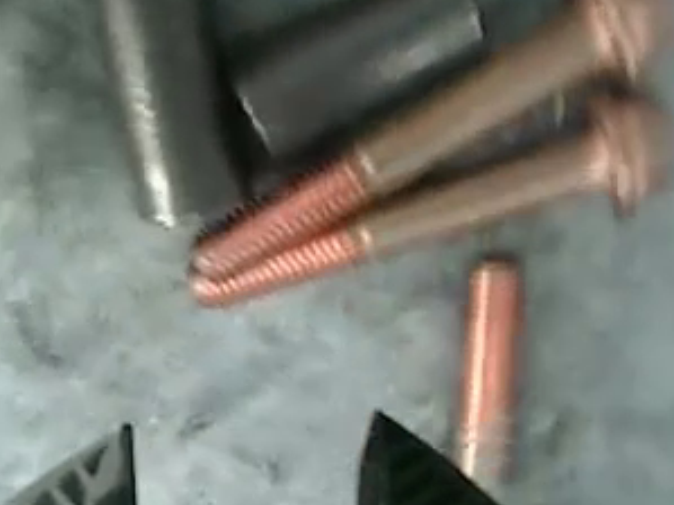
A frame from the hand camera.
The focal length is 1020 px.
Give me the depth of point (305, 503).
About 172 millimeters.
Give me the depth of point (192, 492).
About 172 millimeters.
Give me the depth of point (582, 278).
About 162 millimeters.
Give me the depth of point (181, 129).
About 153 millimeters.
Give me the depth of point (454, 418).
About 168 millimeters.
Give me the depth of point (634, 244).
About 161 millimeters.
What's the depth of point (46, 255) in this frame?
About 162 millimeters.
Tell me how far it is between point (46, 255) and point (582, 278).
About 85 millimeters.
